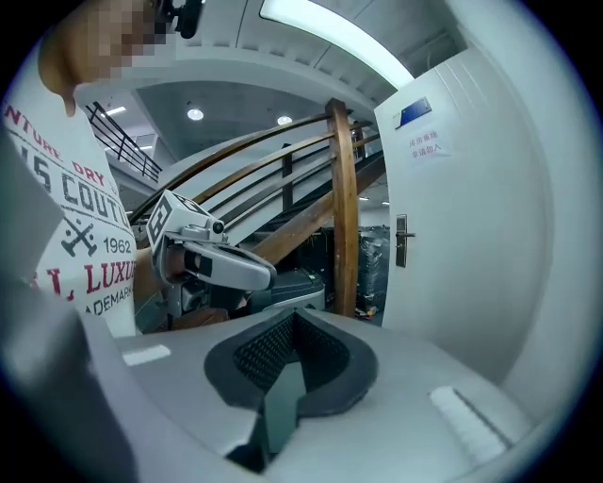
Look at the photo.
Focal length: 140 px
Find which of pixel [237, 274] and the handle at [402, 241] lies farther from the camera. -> The handle at [402, 241] is the more distant one.
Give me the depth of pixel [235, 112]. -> Pixel [235, 112] sits about 189 centimetres away.
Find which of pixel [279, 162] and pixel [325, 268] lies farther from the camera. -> Pixel [279, 162] lies farther out.
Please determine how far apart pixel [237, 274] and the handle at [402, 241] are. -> I'd say 101 centimetres.
